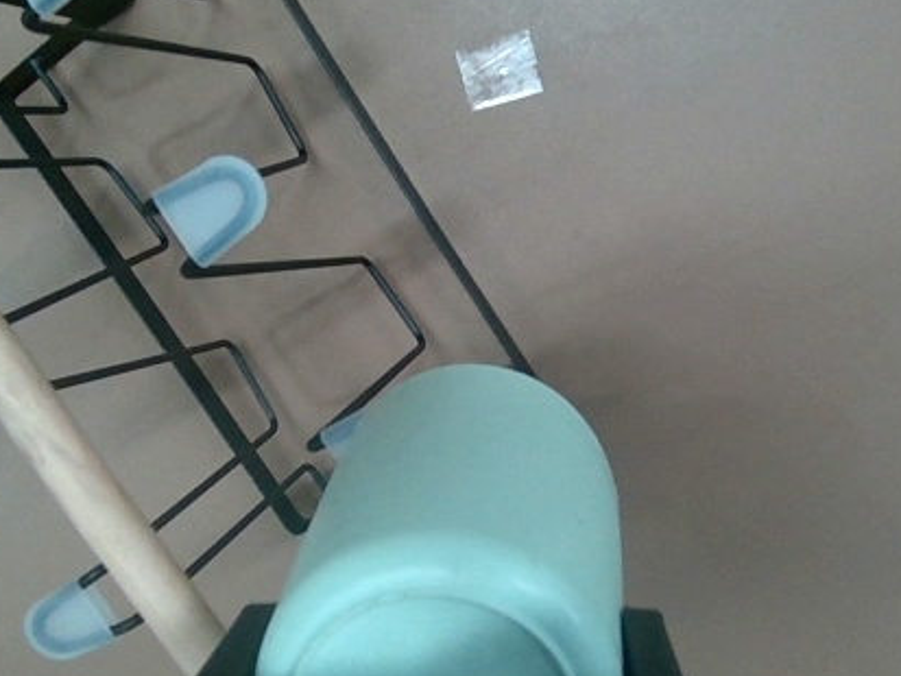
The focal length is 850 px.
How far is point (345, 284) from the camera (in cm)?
35.6
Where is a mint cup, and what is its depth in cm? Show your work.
Location: (437, 670)
Edges: (275, 613), (618, 613)
Size in the image = 618 − 275 = 343 px
Physical size ≈ 5.2 cm
Distance = focal length × physical size / size in the image = 850 × 5.2 / 343 = 12.9 cm
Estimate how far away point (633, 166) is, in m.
0.33
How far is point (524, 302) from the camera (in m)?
0.35
